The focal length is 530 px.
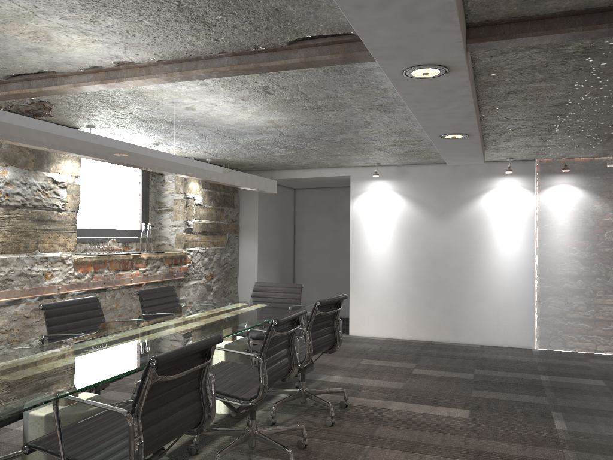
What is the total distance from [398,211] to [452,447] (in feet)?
12.2

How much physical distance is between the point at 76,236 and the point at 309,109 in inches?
90.3

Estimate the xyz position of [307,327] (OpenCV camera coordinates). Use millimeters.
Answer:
(6, 647, 3509)

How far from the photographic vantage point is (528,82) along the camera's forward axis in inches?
120

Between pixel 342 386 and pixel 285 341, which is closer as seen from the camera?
pixel 285 341

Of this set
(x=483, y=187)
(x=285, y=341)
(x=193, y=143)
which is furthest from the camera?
(x=483, y=187)

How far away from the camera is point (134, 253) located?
5344 mm

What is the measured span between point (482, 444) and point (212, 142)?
11.4ft

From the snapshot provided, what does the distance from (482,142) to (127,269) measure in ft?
11.3

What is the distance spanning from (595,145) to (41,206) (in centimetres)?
379

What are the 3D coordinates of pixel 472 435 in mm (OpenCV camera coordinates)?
(1058, 1306, 3380)

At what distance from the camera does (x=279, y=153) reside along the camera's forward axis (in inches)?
225

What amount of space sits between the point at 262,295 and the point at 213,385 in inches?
95.8

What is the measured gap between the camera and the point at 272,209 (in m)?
7.66

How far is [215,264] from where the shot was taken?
21.9 ft

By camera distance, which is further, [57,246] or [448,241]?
[448,241]

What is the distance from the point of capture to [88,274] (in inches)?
181

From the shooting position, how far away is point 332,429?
11.3 ft

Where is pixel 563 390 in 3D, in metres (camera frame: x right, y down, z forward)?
(1.65, 1.03, 3.41)

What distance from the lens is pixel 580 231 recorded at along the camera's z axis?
2.73 m

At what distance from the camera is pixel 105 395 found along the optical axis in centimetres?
416

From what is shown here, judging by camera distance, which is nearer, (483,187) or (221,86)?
(221,86)

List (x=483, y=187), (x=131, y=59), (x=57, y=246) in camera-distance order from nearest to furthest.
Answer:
(x=131, y=59), (x=57, y=246), (x=483, y=187)
